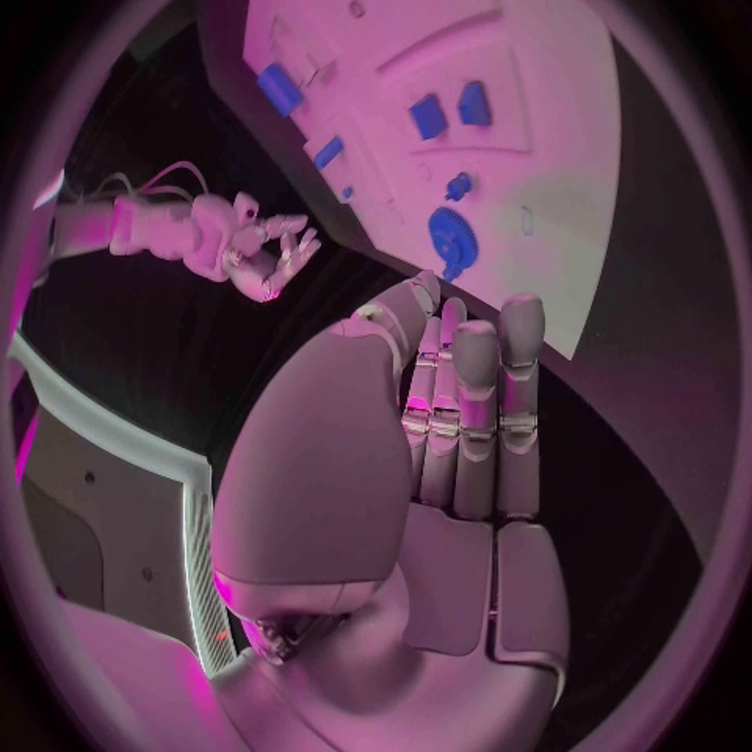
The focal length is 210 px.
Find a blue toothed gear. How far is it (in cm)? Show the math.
Location: (455, 242)
Opposite edges: (444, 207), (463, 270)
Size in the image = √((463 - 444)² + (270 - 207)²) = 66 px
True size ≈ 6.0 cm
Distance from the camera = focal length · true size / size in the image = 210 · 6.0 / 66 = 19.1 cm
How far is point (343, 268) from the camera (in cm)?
108.1
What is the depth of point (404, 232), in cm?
29.3
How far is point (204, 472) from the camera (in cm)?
155.2
